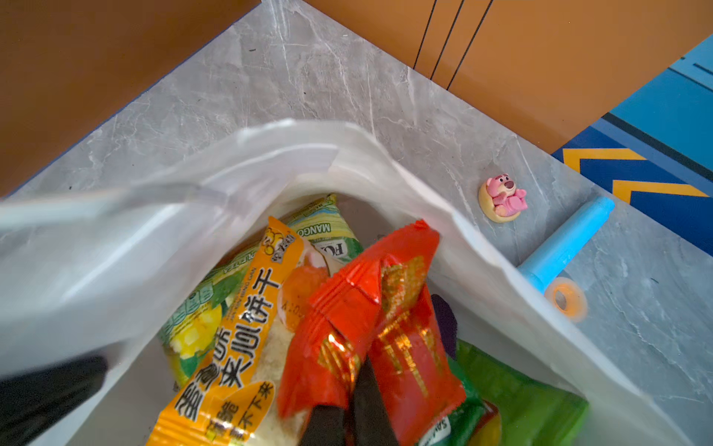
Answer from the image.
**Question:** Distance of the orange biscuit packet located at (238, 339) from camera < 200mm?
a) Yes
b) No
**Answer:** a)

**Question:** Depth estimate for the glossy red crinkly plastic packet located at (370, 324), please.
a) 80mm
b) 18mm
c) 170mm
d) 37mm
**Answer:** a)

**Question:** Can you tell me whether the small pink bear toy located at (504, 197) or pixel (292, 380) is closer to the camera?
a) pixel (292, 380)
b) the small pink bear toy located at (504, 197)
**Answer:** a)

**Question:** does the blue plastic tube located at (567, 244) sit closer to the lens than pixel (358, 320) does
a) Yes
b) No
**Answer:** b)

**Question:** Say the depth of pixel (209, 397).
a) 100mm
b) 50mm
**Answer:** a)

**Question:** Between pixel (358, 320) and the orange biscuit packet located at (238, 339), how far is it?
a) 102mm
b) 61mm
c) 37mm
d) 170mm
**Answer:** b)

**Question:** Estimate the distance that separates pixel (209, 397) and the blue plastic tube located at (567, 244).
a) 404mm
b) 808mm
c) 202mm
**Answer:** a)

**Question:** Pick the farther one: pixel (629, 216) or pixel (586, 315).
a) pixel (586, 315)
b) pixel (629, 216)
**Answer:** b)

